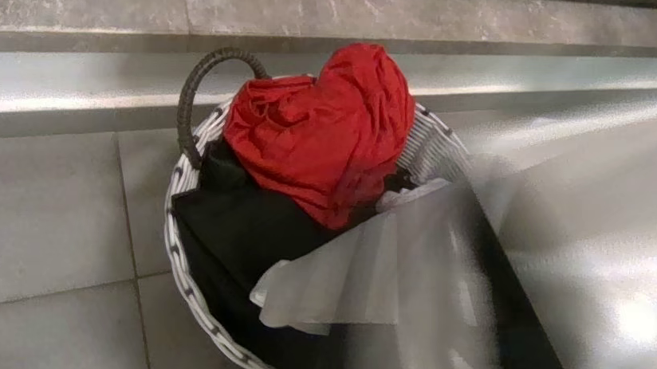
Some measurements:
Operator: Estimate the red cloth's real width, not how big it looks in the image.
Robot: 199 millimeters
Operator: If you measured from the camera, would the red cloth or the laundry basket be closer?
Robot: the red cloth
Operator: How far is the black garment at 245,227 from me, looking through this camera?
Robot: 496 millimeters
